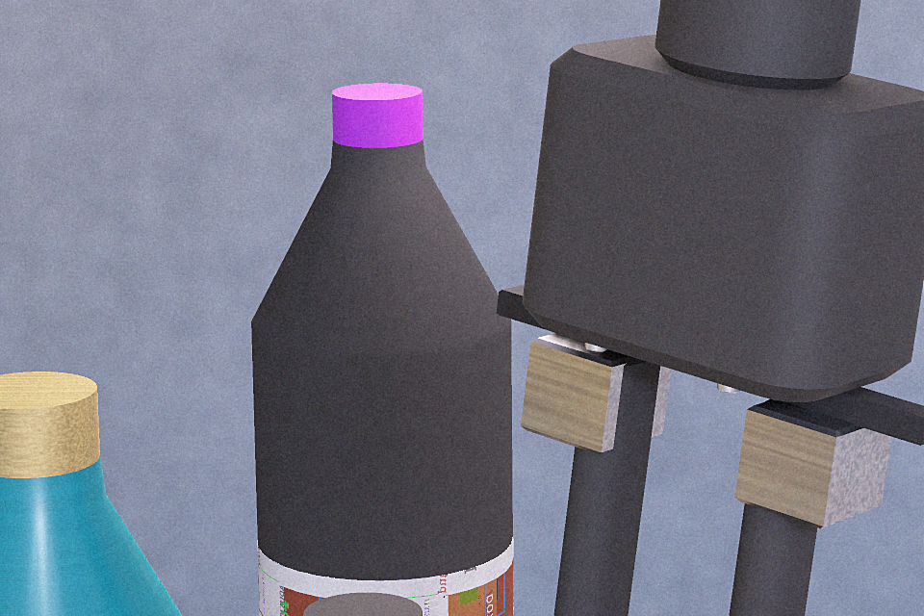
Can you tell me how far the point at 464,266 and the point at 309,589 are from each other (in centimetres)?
12.0

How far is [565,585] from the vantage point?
0.694 meters

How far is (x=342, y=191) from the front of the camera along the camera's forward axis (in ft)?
3.387

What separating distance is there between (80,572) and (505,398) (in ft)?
1.232

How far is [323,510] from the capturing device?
1.034m

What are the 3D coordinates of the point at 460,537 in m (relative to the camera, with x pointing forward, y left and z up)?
(1.041, 0.000, -0.076)

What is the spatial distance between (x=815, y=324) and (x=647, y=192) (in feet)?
0.149

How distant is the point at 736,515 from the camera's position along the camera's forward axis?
3.663 metres

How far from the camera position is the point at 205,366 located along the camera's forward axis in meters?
3.712

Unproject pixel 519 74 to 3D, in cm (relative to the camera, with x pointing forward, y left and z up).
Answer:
(356.7, -6.5, 26.6)

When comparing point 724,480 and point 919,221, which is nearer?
point 919,221

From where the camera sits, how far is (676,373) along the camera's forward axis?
11.910 ft

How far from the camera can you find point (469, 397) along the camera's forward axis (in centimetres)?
103.1

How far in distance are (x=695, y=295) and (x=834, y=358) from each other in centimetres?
3.1

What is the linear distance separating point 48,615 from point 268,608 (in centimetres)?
38.2

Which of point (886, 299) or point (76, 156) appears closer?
point (886, 299)

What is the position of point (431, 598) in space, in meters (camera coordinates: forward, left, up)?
(1.040, 0.010, -0.097)

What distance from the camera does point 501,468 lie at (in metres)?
1.053

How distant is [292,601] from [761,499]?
41.7 centimetres

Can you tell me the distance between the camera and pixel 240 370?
3.707 meters

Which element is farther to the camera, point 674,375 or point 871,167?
point 674,375
